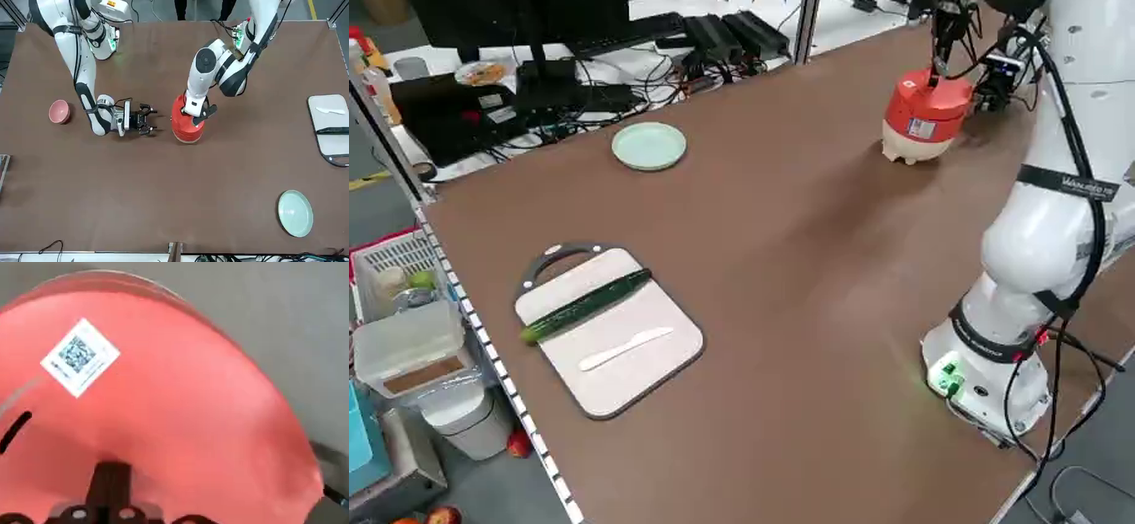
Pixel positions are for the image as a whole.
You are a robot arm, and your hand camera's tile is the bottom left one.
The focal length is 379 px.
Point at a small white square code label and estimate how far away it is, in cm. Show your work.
Pixel: (80, 355)
Edge pixels: (58, 381), (102, 335)
Span in the image = sqrt((102 - 58)^2 + (381 - 335)^2) = 64 px
Actual span: about 2.5 cm
Distance from the camera = focal length * actual span / span in the image = 379 * 2.5 / 64 = 14.8 cm
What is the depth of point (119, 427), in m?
0.151
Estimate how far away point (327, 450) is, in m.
0.369
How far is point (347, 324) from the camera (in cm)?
34.0
